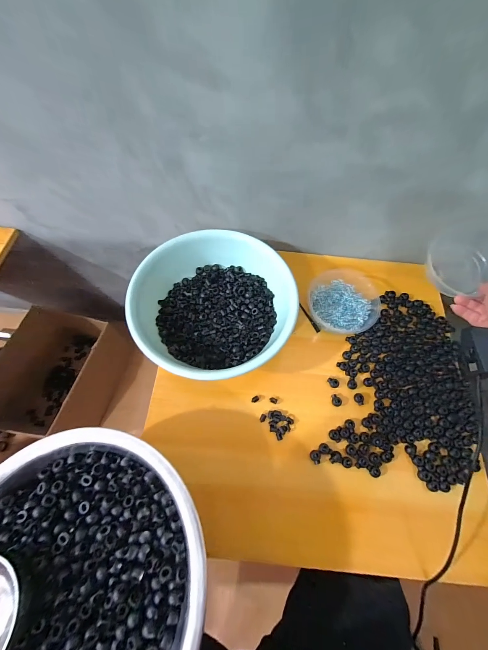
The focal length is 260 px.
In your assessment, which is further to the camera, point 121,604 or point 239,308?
point 239,308

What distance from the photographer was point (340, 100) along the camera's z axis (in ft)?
1.303

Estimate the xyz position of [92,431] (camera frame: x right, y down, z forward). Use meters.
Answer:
(-0.223, 0.157, 0.388)

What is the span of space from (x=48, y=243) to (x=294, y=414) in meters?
0.780

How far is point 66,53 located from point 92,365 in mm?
765

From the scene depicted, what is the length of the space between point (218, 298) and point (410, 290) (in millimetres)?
439

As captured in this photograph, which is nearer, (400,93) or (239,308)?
(400,93)

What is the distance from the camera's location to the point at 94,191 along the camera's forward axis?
544mm

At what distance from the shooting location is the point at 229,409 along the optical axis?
1.616 ft

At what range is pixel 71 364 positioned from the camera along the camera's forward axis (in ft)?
3.503

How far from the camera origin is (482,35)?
0.318 meters

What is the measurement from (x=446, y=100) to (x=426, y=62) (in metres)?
0.058

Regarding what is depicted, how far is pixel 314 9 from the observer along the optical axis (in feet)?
1.094

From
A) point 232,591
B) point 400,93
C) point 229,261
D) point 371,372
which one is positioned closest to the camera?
point 400,93

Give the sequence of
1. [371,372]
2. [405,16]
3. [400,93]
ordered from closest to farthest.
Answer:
[405,16] → [400,93] → [371,372]

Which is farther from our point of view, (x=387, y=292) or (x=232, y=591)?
(x=232, y=591)

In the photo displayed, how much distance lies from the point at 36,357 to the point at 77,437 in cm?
75.9

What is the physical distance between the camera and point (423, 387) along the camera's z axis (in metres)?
0.507

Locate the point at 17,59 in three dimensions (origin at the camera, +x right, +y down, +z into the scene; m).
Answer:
(-0.293, -0.345, 0.343)

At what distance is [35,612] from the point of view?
31.8 centimetres

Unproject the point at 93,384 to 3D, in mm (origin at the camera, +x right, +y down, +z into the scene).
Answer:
(-505, 200, 888)

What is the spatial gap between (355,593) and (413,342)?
1.466 ft

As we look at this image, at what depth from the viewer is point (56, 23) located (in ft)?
1.057
